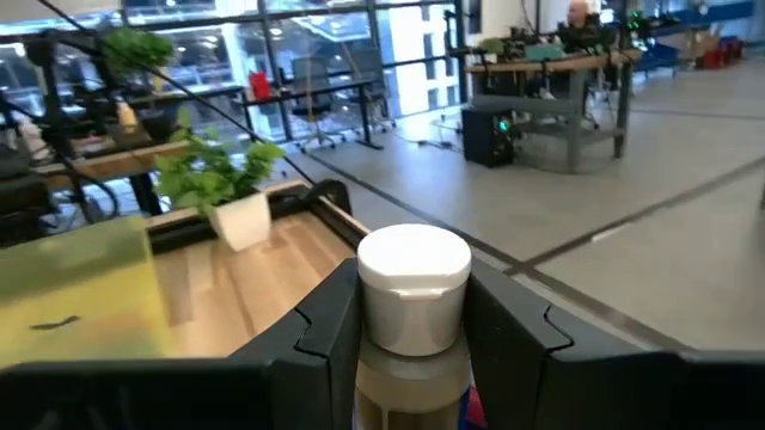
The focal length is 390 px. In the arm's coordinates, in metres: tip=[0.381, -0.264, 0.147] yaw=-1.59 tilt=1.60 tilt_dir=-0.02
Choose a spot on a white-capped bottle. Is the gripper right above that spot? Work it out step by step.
White-capped bottle: at (412, 313)
Where the gripper would land: (417, 278)
Gap right in the image ≈ -0.003 m
Gap up in the image ≈ -0.020 m
Image right, in the arm's axes = (cos(yaw), sin(yaw)) = (cos(-1.59), sin(-1.59)) = (-0.019, -1.000)
Image up, in the arm's axes = (-sin(yaw), cos(yaw)) = (1.000, -0.019)
Move = gap right · image right + gap up · image up = -0.003 · (-0.019, -1.000) + (-0.020) · (1.000, -0.019) = (-0.020, 0.003) m
Goal = tip + move = (0.381, -0.264) + (-0.020, 0.003) = (0.361, -0.261) m
Distance to move = √((-0.020)² + 0.003²) = 0.02022 m
Lined up (within 0.02 m)? 0.02022 ≥ 0.02, so no
